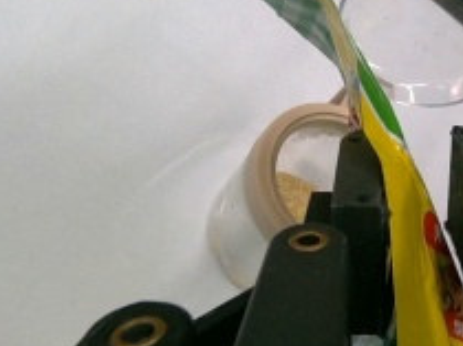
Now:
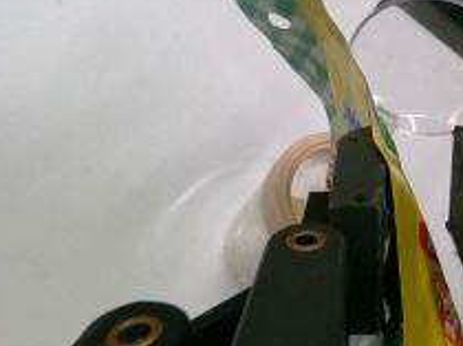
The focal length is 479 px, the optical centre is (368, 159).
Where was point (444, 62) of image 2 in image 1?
[446, 26]
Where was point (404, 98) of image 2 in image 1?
[401, 65]
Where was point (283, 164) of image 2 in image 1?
[268, 137]
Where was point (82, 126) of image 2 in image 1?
[47, 96]
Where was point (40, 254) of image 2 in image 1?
[2, 237]
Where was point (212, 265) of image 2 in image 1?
[194, 247]
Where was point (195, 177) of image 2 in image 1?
[173, 152]
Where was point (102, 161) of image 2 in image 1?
[70, 135]
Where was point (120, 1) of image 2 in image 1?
out of view
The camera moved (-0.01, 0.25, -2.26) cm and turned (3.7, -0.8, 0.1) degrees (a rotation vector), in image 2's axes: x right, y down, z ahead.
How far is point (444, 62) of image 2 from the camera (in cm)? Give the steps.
In image 1: (446, 26)
Lens distortion: small
Corrected for the turn = (446, 26) rotated by (-3.7, 0.8, -0.1) degrees = (451, 58)
Shift in x = 451 - 444 = 7 px, too small to triangulate
Depth by eye ≈ 24.1 cm
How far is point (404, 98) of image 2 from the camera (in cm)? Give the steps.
In image 1: (401, 65)
Lens distortion: small
Corrected for the turn = (401, 65) rotated by (-3.7, 0.8, -0.1) degrees = (407, 97)
Shift in x = 407 - 404 = 3 px, too small to triangulate
Depth by eye ≈ 25.5 cm
